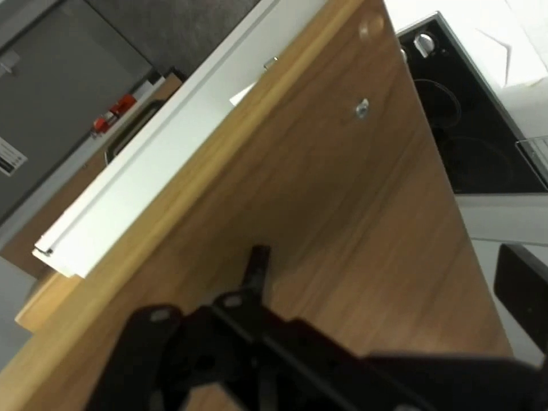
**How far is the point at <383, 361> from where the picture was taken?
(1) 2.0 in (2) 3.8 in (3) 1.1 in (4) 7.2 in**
(2) 3.8 in

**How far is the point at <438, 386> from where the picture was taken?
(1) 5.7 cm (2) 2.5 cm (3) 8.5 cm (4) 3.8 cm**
(3) 8.5 cm

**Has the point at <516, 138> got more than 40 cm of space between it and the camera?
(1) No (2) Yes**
(2) Yes

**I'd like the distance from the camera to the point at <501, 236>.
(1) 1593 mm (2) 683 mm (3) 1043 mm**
(3) 1043 mm

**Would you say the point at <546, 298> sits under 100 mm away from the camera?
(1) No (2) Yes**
(1) No

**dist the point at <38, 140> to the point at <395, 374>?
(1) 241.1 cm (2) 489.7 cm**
(2) 489.7 cm

